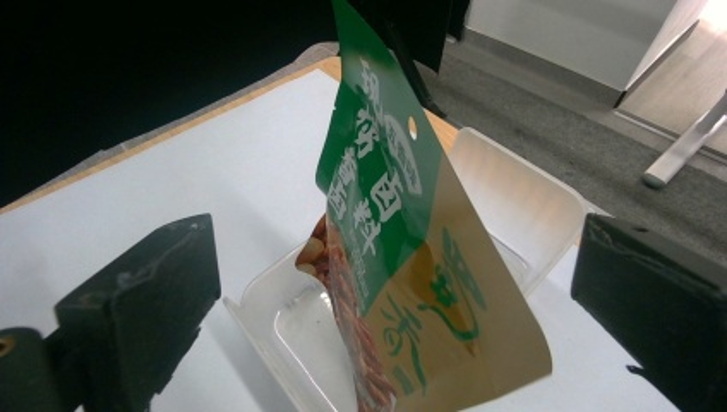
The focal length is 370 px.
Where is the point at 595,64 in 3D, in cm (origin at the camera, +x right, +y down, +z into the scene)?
(91.4, -55.3, 145.1)

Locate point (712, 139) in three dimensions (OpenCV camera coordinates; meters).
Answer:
(1.269, -0.238, 1.345)

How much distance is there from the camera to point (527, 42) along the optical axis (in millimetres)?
1608

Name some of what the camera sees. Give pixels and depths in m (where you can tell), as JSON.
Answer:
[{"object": "pouch", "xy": [403, 258], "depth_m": 0.157}, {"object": "clear tray", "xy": [523, 201]}]

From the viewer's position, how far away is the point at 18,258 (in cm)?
35.4

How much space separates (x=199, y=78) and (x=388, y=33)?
0.716 metres

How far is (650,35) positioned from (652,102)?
32.5cm

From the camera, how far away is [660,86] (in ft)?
5.074

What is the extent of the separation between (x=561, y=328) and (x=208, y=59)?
1.315m

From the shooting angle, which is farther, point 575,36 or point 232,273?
point 575,36

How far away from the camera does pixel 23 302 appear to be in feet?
1.068

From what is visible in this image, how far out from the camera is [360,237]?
0.191m

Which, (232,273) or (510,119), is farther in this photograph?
(510,119)

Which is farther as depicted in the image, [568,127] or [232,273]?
[568,127]

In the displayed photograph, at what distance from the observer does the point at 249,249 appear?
1.163 feet

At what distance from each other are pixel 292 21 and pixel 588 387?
144.9 cm

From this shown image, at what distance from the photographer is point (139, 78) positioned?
1.128 m

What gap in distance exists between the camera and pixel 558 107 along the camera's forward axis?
1.496 meters
